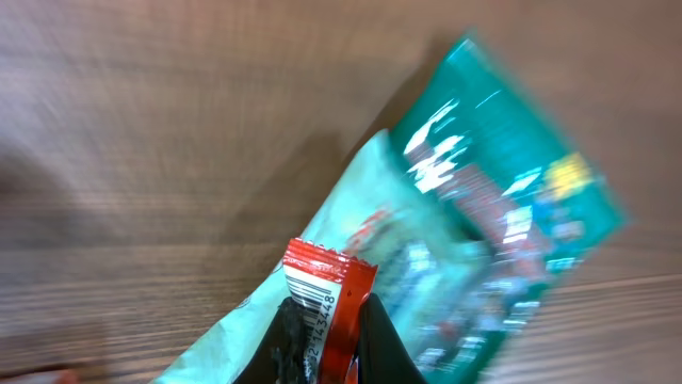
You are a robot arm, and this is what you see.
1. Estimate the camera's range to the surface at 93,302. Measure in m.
0.133
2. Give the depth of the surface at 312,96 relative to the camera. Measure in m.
0.153
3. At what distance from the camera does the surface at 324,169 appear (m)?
0.158
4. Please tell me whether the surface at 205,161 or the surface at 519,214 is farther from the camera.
surface at 519,214
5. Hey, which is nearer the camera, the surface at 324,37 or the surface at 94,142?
surface at 94,142
